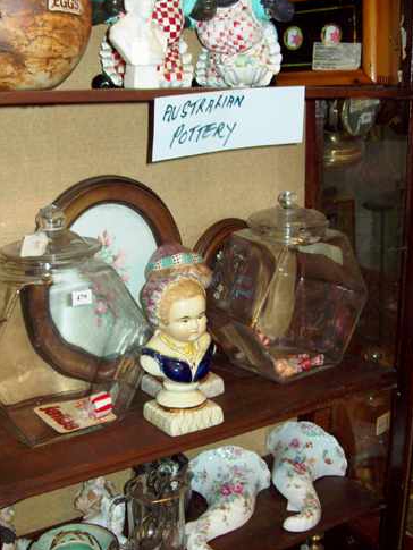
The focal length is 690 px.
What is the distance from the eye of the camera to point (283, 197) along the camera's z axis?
1202 millimetres

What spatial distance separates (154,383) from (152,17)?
21.9 inches

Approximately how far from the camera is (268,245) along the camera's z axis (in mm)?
1201

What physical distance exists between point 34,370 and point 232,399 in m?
0.32

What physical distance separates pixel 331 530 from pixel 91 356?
724 mm

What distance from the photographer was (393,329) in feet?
3.98

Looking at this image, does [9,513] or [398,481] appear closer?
[9,513]

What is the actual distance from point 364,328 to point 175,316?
0.41 metres

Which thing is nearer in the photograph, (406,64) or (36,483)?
(36,483)

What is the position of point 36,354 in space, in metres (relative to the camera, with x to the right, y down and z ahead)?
(-0.26, 0.12, 1.08)

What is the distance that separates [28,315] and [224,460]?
0.49 meters

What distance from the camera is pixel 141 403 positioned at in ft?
3.59

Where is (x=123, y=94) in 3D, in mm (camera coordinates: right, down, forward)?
(-104, -225, 856)

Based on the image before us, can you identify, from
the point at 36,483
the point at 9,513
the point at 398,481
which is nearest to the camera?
the point at 36,483

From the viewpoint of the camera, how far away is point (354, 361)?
1247 millimetres

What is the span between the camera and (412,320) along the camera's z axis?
3.85 feet

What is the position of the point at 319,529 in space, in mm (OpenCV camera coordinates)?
(196, 442, 1214)

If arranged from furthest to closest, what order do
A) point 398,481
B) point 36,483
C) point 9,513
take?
point 398,481
point 9,513
point 36,483

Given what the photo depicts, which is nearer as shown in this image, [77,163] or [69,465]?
[69,465]

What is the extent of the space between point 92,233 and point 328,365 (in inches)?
18.5

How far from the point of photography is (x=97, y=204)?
1131mm

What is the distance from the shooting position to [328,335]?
1.27 metres

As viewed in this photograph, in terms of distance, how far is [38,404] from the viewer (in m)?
1.05
